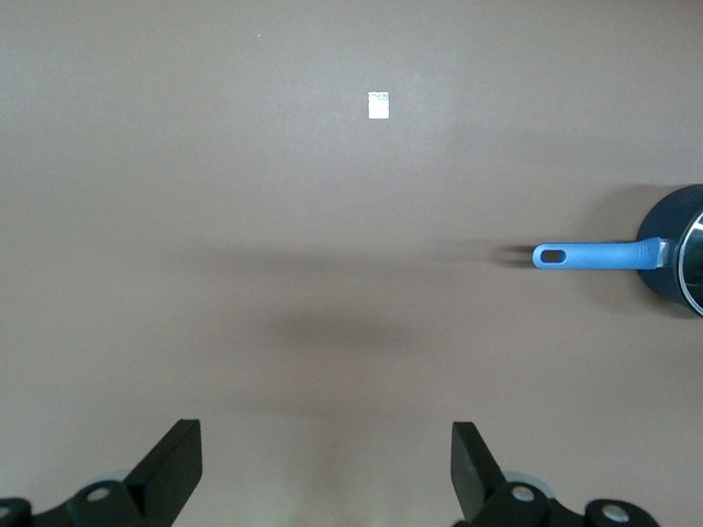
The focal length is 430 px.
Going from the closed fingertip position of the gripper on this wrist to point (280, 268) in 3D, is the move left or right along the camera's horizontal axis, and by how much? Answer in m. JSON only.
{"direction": "left", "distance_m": 0.089}

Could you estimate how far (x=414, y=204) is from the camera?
0.553 meters

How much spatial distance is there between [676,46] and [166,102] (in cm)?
62.6

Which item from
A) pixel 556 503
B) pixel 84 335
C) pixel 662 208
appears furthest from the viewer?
pixel 84 335

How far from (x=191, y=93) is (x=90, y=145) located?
147 millimetres

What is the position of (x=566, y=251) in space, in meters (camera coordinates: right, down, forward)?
(0.239, -0.018, 0.479)

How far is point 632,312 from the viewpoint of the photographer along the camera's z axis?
58.5cm

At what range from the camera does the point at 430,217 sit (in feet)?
1.826

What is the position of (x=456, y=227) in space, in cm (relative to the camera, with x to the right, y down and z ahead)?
(13.3, -5.3, 55.9)

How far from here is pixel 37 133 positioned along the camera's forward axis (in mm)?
532

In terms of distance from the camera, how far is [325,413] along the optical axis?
2.024 feet

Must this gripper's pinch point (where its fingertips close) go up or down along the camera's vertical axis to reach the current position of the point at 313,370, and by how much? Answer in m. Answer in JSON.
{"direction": "down", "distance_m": 0.083}

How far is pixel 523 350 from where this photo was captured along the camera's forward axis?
1.957 ft

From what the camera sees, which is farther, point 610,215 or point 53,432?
point 53,432

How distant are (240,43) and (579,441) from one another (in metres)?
0.720

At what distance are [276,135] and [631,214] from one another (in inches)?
18.59

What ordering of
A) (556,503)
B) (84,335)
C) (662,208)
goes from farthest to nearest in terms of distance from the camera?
1. (84,335)
2. (662,208)
3. (556,503)

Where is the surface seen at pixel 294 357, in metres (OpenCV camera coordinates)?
(-0.084, 0.125, 0.598)

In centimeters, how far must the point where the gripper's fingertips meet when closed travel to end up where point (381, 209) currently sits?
41.6

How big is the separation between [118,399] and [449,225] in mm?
531

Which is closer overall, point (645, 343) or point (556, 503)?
point (556, 503)

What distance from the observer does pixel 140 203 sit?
55.1 cm

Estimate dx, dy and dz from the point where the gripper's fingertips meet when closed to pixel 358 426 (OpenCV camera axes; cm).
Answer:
(1.6, 17.0, 45.8)

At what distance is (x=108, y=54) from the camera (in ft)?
1.682

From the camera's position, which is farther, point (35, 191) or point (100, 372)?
point (100, 372)

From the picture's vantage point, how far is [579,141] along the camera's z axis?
21.10 inches

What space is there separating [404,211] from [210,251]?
262mm
